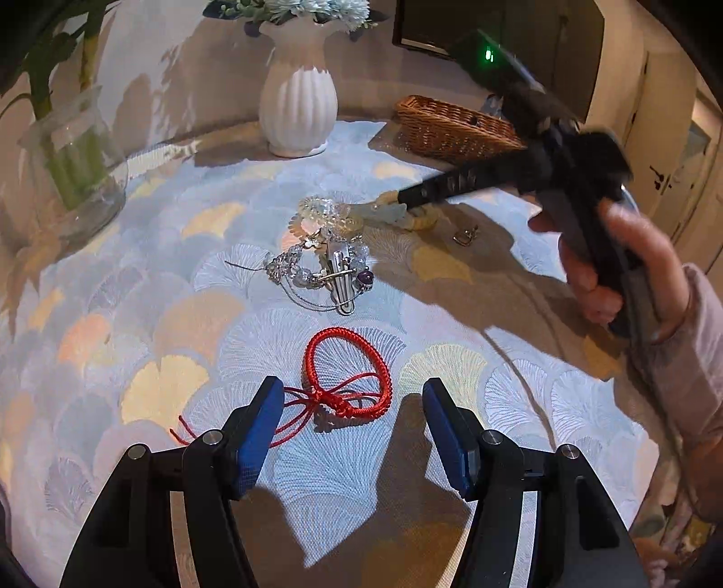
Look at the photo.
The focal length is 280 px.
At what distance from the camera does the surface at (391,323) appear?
155mm

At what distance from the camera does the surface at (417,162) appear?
305mm

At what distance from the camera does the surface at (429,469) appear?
108mm

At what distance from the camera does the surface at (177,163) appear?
267mm

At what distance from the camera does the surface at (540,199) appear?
130mm

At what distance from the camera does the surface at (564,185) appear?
101mm

